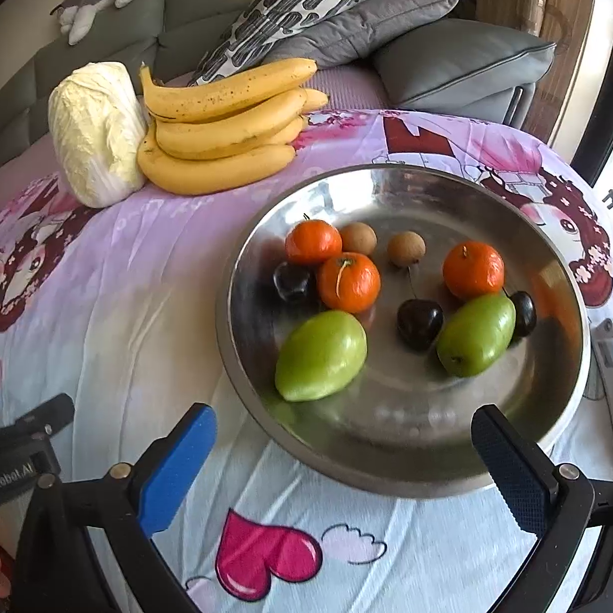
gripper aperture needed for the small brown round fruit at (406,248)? 2.7 centimeters
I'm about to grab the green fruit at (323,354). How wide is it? 5.4 centimeters
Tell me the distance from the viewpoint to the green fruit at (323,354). 14.8 centimeters
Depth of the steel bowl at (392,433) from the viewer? 15.6 centimeters
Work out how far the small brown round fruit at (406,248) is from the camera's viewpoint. 20.1 centimeters
